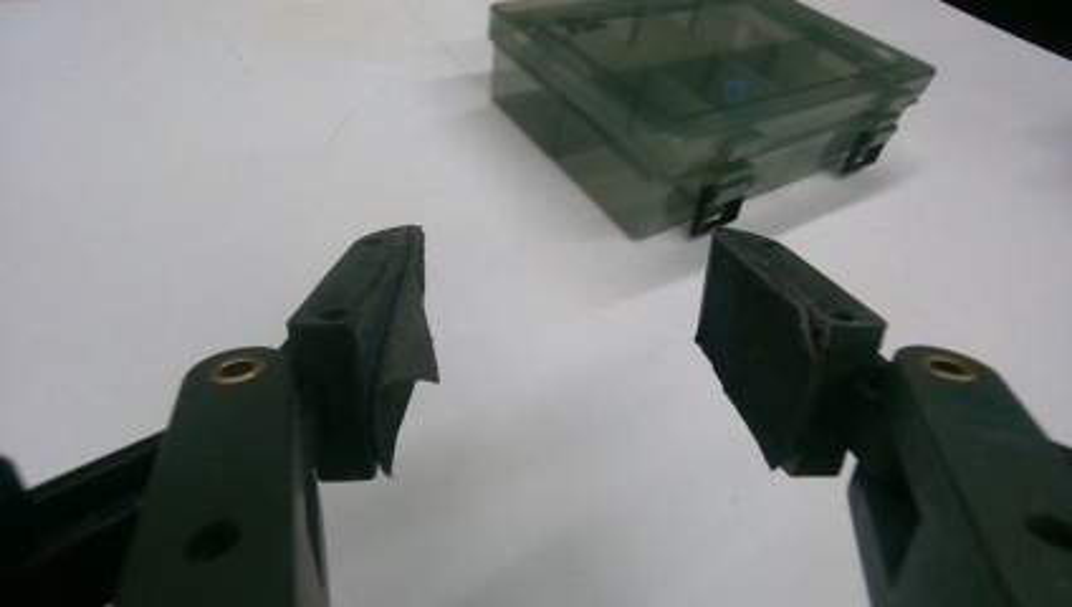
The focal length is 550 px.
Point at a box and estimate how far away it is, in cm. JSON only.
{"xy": [691, 99], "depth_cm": 24.0}
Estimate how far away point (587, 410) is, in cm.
18.0
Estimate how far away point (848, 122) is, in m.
0.265
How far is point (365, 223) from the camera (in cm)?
22.2
